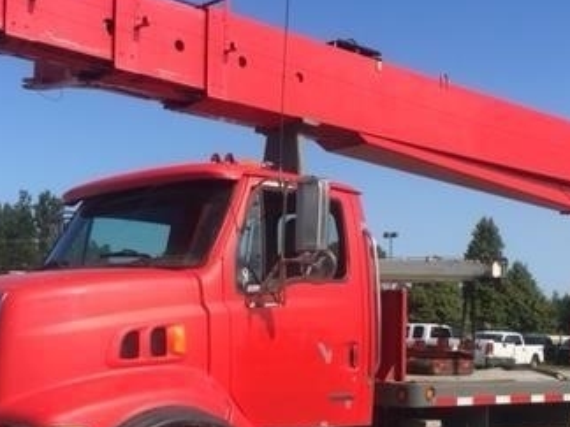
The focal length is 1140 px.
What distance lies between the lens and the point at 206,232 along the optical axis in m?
7.02

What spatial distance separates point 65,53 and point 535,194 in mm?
5601

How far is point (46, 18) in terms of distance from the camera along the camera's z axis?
7496 mm

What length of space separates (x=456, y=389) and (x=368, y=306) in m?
1.04

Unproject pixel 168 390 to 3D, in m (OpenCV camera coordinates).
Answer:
(-0.65, 0.98, 6.28)

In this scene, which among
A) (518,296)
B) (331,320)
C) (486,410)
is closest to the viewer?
(331,320)

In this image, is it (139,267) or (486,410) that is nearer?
(139,267)

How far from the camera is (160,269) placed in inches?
268

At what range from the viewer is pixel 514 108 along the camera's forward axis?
1110 centimetres

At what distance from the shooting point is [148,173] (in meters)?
7.65

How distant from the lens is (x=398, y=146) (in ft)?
32.4

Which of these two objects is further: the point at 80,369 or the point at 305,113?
the point at 305,113

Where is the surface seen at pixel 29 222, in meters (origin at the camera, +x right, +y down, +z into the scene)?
(-2.09, 0.07, 9.37)

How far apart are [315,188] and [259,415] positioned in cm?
143

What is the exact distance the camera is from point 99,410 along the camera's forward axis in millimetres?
5920

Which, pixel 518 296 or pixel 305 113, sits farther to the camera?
pixel 518 296

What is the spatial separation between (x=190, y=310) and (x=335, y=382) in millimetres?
1358

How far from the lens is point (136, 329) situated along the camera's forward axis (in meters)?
6.33

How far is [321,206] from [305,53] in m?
2.63

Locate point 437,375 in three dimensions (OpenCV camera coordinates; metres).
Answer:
(1.20, 1.28, 8.97)

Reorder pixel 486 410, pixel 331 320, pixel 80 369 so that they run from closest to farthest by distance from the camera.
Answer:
1. pixel 80 369
2. pixel 331 320
3. pixel 486 410

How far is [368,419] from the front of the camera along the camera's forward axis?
25.5ft

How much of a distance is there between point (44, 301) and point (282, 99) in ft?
9.71
